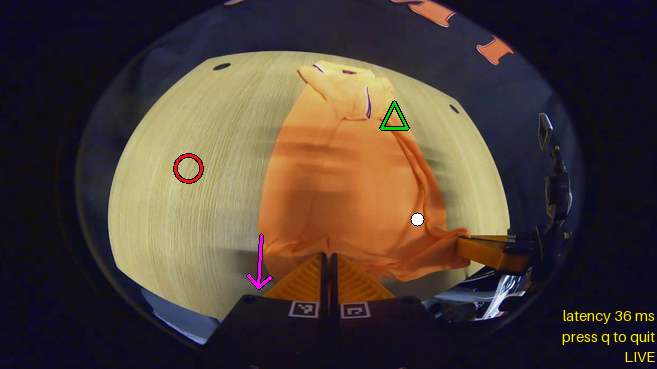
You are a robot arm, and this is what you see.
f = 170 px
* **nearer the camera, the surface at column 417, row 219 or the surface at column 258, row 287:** The surface at column 258, row 287
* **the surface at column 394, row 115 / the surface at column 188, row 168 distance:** 0.415 meters
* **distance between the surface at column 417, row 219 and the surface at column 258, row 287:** 0.247 meters
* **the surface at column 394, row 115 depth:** 0.326 meters
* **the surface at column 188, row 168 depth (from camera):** 0.192 meters
